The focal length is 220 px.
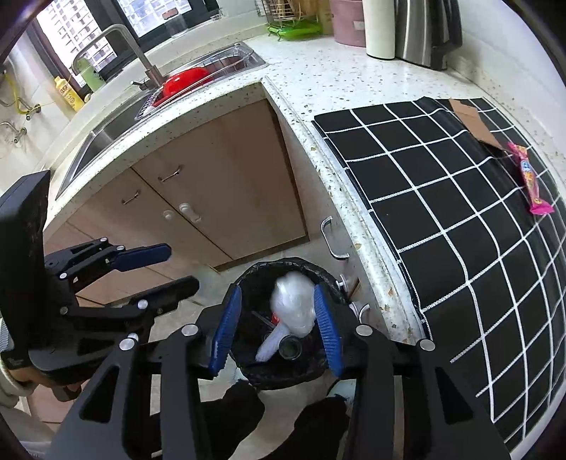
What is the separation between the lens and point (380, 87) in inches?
9.88

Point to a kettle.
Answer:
(428, 31)

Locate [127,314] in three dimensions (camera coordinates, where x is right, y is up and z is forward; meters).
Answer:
(-0.092, -0.047, 0.103)

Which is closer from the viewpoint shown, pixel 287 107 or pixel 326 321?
pixel 326 321

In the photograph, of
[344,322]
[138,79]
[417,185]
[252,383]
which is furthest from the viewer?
[138,79]

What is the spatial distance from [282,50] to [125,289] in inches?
51.14

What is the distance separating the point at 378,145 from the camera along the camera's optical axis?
19.6 cm

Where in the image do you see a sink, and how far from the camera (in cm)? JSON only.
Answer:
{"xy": [121, 125], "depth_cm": 62.2}

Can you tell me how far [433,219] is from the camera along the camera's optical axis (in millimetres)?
150

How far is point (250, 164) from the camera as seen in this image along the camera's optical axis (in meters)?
0.518

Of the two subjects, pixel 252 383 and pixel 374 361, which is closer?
pixel 374 361

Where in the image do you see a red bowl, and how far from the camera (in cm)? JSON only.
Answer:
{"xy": [183, 79], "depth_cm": 45.7}

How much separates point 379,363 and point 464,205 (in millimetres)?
182

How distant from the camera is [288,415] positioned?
27.20 inches

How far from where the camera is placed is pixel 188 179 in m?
0.502

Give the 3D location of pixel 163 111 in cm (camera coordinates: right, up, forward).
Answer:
(-25.8, 28.0, 37.6)

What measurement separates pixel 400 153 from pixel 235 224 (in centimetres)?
61.6

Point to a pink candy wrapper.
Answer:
(531,180)

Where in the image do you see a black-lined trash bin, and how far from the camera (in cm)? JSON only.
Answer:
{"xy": [252, 283], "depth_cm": 44.6}

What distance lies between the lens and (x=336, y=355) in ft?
0.223

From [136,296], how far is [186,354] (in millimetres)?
85

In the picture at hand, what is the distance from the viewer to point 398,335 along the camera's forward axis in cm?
12.4

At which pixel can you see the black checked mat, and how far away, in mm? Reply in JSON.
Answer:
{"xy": [459, 220], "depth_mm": 142}
